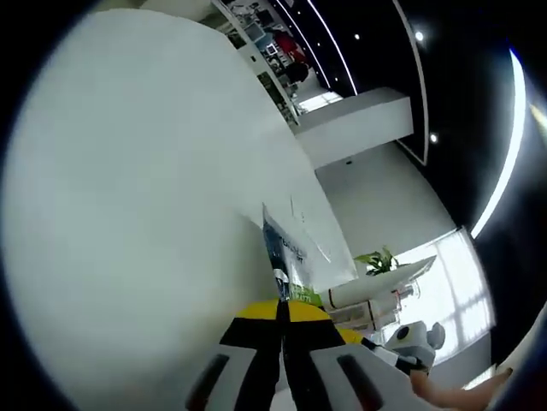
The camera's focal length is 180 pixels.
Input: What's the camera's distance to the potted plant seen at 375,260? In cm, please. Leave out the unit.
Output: 96.6
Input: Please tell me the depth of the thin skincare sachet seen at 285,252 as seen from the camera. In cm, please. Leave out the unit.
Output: 17.0
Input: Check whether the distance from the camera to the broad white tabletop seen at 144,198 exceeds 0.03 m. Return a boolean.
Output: True
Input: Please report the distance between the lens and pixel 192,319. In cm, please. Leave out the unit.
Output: 7.8
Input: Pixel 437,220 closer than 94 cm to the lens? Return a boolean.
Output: False
